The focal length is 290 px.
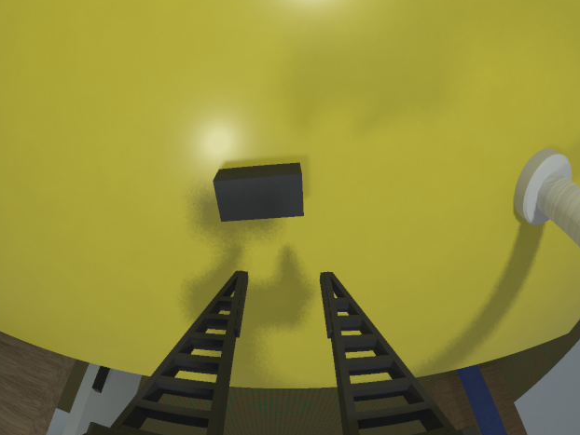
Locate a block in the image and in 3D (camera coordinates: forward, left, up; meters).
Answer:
(259,192), at (0.215, 0.023, 0.019)

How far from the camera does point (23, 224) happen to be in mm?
249

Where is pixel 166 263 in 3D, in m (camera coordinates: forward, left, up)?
(0.280, 0.130, -0.048)

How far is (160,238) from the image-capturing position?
26.4 cm

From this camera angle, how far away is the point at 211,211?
0.25m

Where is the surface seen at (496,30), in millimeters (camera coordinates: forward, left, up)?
(165, -179, 162)

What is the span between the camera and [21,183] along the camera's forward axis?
0.726 feet

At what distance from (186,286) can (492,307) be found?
43.6 centimetres

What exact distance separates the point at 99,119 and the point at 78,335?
1.244 ft

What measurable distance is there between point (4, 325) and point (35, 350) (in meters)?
1.09

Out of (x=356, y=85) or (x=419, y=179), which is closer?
(x=356, y=85)

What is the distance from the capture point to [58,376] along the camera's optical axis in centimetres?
96.8

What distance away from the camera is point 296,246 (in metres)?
0.27

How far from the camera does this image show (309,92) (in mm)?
200

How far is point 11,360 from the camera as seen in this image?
89.0 centimetres

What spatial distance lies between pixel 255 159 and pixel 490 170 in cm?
22.9

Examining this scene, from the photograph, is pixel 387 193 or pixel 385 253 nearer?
pixel 387 193

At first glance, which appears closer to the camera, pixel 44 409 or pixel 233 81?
pixel 233 81
